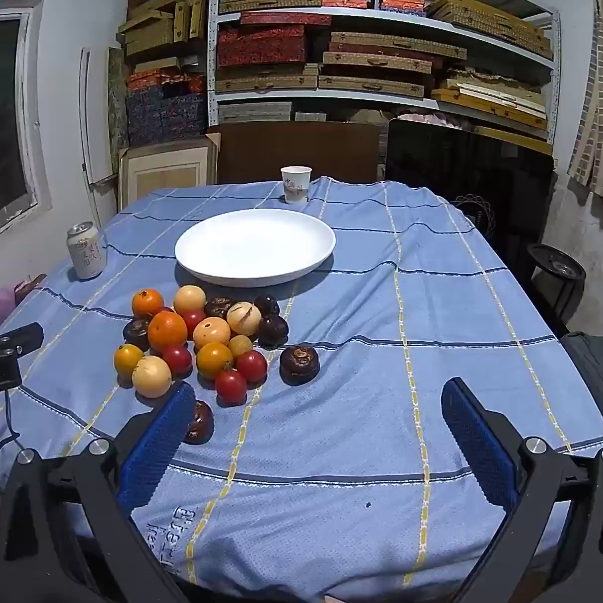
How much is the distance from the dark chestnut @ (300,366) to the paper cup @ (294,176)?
~51.1 centimeters
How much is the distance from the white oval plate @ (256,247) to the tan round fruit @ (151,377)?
~31.1 centimeters
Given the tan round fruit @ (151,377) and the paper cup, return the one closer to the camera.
the tan round fruit
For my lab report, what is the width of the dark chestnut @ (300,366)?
~3.9 centimeters
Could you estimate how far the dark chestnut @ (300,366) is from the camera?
~28.7 centimeters
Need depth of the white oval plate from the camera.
~50.8 centimeters
